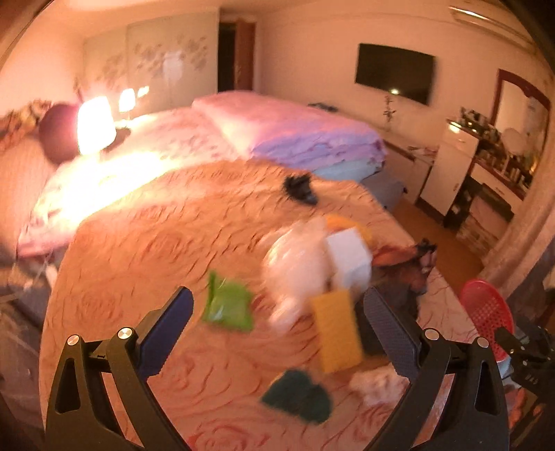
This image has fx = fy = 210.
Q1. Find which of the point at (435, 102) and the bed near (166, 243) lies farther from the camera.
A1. The point at (435, 102)

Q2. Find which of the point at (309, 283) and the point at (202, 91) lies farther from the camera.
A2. The point at (202, 91)

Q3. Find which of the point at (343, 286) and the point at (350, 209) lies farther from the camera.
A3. The point at (350, 209)

